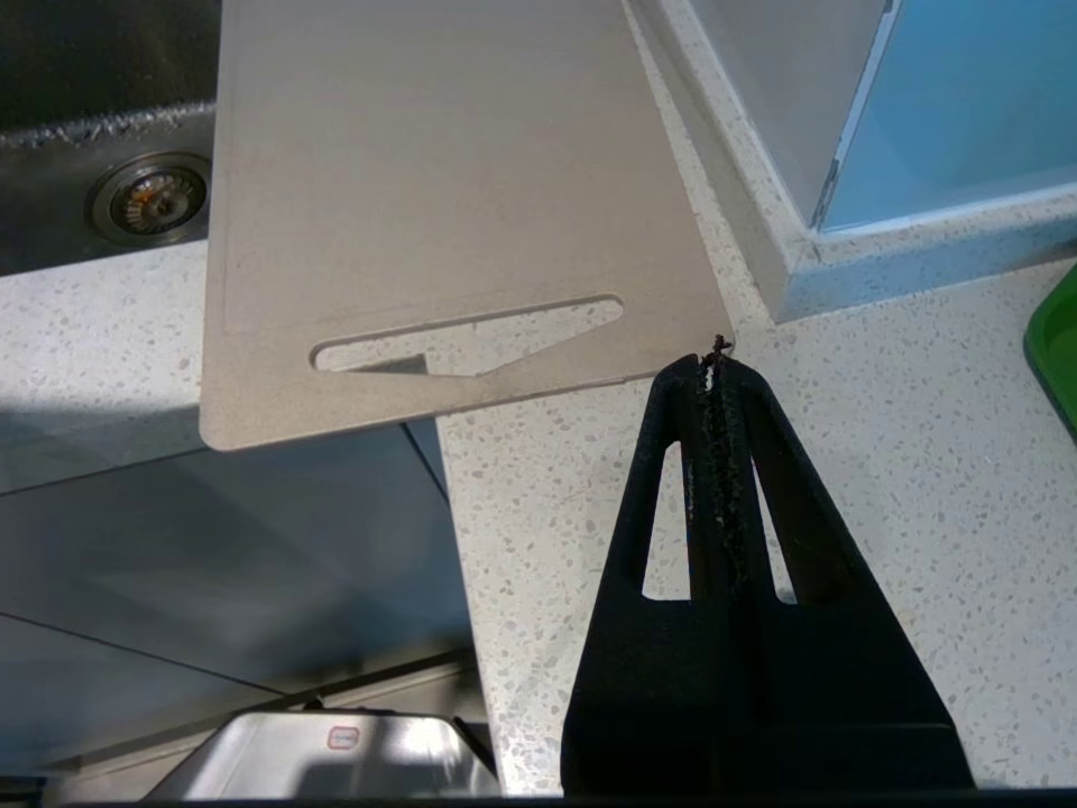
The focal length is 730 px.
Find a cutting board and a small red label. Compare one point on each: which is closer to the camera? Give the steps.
Cutting board: pixel (449, 194), depth: about 39.3 cm
Small red label: pixel (344, 736), depth: about 84.1 cm
Compare the depths: 39.3 < 84.1
Answer: cutting board
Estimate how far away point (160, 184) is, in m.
0.708
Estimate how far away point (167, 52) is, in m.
0.675
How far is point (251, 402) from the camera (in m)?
0.334
